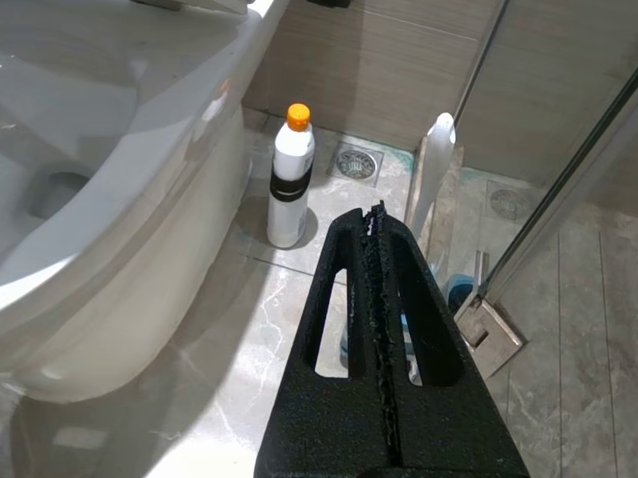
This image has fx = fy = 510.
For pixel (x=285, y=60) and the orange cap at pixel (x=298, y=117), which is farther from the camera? Pixel (x=285, y=60) sits farther back.
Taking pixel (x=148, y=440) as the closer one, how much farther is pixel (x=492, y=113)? Looks like 0.25 m.
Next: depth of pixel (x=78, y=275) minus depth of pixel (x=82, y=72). Looks like -0.20 m.
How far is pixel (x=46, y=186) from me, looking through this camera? 0.66 m from the camera.
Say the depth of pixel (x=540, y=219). Close to 0.40 m.
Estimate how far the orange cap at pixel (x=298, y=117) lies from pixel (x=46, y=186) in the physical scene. Around 0.34 m.
